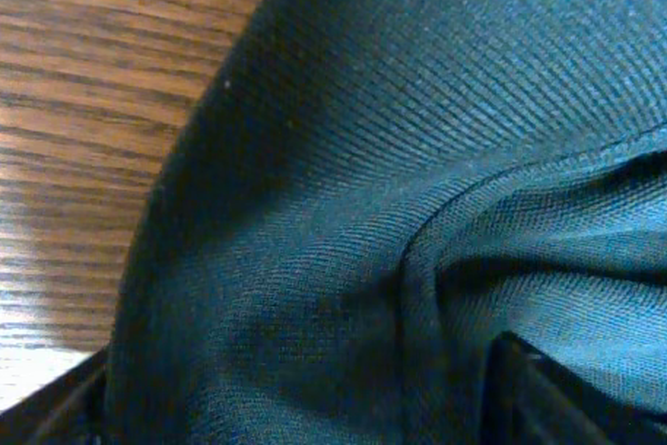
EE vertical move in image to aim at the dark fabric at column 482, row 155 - Up
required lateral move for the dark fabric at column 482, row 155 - Right
